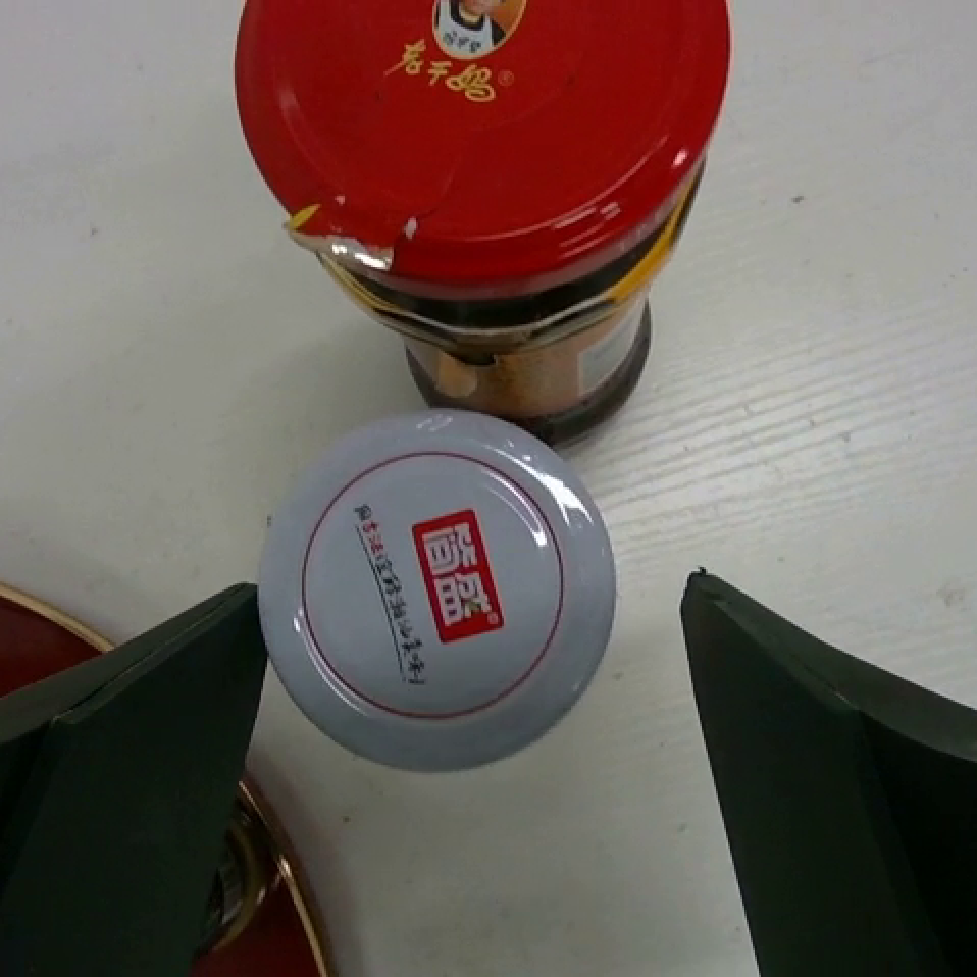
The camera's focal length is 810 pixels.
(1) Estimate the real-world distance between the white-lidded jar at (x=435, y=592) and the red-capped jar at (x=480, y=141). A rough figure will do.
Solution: 3 inches
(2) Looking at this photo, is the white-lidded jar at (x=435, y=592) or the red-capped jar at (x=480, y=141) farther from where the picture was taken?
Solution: the white-lidded jar
